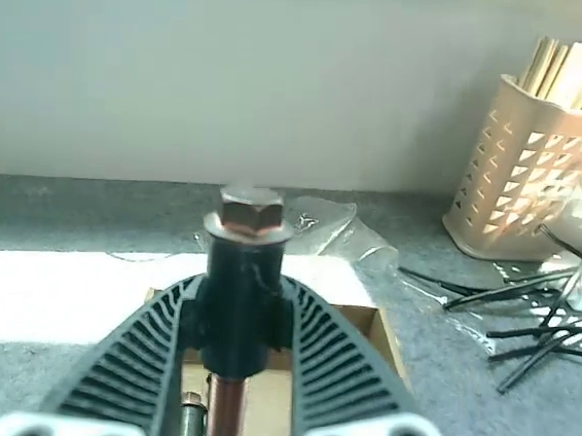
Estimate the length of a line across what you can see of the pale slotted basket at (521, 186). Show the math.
Real span ≈ 15.6 cm
Edge pixels: (488, 259), (553, 103)
Apparent span = √((553 - 488)² + (259 - 103)²) = 169 px
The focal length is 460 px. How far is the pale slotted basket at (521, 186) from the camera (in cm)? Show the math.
Distance = focal length · real span / apparent span = 460 · 15.6 / 169 = 42.5 cm
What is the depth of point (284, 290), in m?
0.117
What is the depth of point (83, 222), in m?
0.416
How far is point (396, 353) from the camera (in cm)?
26.8
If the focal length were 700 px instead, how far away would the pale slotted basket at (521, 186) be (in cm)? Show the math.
Distance = focal length · real span / apparent span = 700 · 15.6 / 169 = 64.6 cm
